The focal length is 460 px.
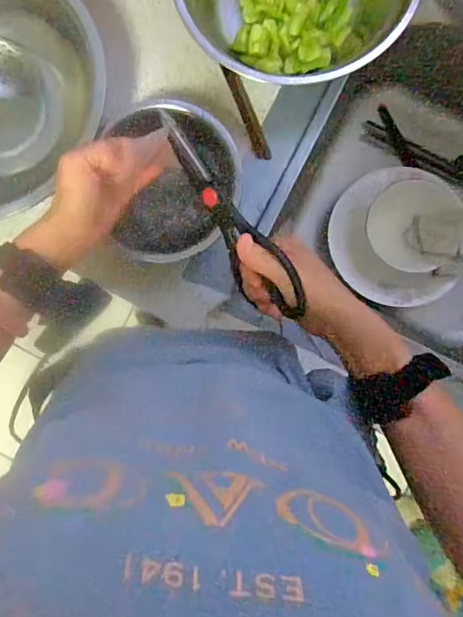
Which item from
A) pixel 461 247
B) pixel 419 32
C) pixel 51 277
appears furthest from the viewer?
pixel 461 247

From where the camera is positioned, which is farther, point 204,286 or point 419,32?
point 419,32

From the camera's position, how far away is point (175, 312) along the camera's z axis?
53.9 centimetres

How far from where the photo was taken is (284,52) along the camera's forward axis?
499 mm

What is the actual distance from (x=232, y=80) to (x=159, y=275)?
246 mm

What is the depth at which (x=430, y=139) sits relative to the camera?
2.254 ft

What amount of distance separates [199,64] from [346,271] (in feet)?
1.151

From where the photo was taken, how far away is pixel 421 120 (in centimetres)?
66.7

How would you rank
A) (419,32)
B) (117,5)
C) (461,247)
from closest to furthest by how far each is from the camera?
(117,5) → (419,32) → (461,247)

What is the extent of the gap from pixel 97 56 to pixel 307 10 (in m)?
0.236

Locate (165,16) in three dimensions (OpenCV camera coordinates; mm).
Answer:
(-79, -345, 512)

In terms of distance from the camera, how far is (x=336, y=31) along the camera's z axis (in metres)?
0.510

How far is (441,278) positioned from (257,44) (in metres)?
0.403

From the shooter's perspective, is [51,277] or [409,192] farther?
[409,192]

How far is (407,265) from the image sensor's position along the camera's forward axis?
68.5 centimetres

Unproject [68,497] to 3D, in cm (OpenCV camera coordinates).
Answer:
(-7.0, 7.8, 19.5)

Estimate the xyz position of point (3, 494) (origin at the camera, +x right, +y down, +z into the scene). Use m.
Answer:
(-0.114, 0.092, 0.227)

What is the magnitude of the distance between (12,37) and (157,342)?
0.391 metres

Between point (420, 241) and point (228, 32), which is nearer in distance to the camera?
point (228, 32)

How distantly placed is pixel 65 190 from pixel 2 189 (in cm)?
23.1

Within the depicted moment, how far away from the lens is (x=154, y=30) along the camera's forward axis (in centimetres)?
51.3

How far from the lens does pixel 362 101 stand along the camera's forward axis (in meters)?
0.677

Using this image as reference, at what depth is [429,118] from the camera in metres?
0.663
